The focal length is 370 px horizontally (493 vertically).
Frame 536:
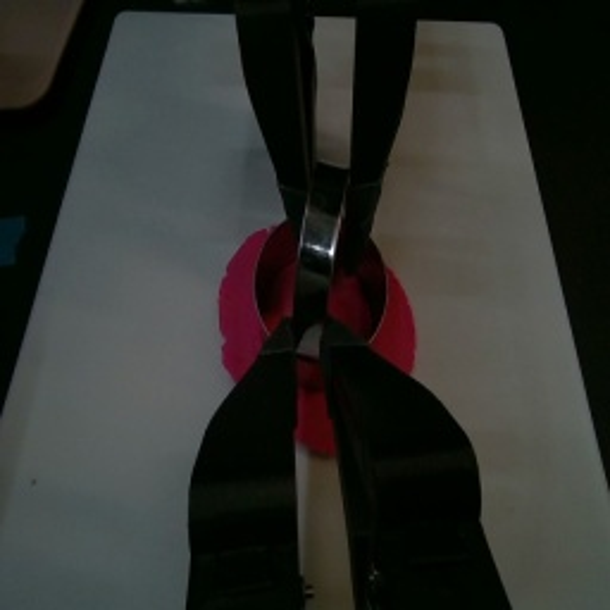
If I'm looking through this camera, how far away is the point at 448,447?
0.075 metres
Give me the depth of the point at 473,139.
0.183 metres
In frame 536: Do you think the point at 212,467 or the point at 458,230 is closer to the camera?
the point at 212,467
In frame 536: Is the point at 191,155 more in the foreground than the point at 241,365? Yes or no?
no
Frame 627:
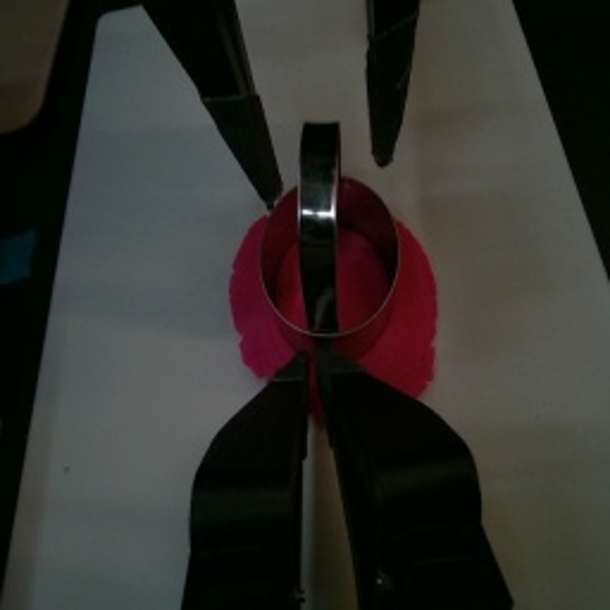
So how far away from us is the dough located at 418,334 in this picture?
0.144 metres
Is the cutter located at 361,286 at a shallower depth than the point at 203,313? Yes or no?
yes
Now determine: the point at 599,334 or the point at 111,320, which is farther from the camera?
the point at 111,320
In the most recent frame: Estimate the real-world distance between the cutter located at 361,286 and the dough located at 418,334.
0.026 metres
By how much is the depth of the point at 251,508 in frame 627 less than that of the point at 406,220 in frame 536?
0.099 metres
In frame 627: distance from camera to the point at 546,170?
0.184 metres
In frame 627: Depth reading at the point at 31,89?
0.238 metres
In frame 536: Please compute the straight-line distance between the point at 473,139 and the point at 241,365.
0.139 metres
